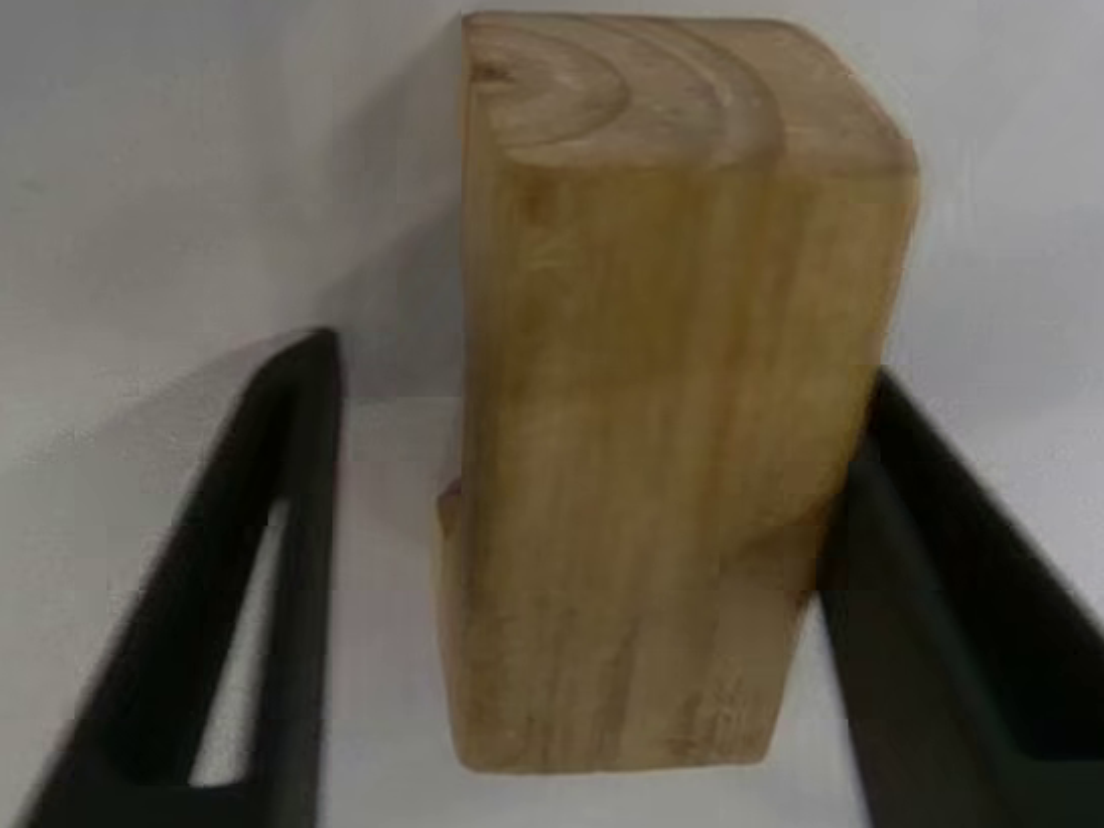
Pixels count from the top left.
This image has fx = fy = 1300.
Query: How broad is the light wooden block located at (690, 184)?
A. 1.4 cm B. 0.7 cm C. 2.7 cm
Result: C.
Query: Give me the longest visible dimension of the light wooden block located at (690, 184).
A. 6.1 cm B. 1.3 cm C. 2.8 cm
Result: A.
